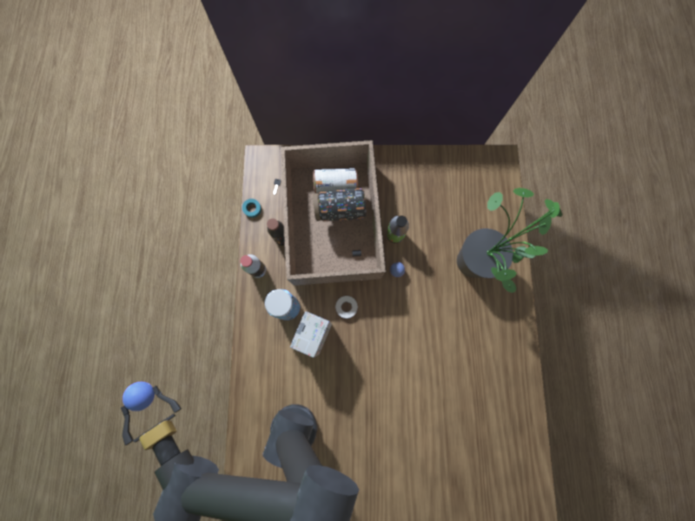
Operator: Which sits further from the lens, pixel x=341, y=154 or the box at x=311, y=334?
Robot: pixel x=341, y=154
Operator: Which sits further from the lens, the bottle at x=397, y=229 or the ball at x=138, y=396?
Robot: bottle
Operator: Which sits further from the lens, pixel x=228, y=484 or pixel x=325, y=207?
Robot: pixel x=325, y=207
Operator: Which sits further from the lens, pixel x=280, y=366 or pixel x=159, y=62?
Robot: pixel x=159, y=62
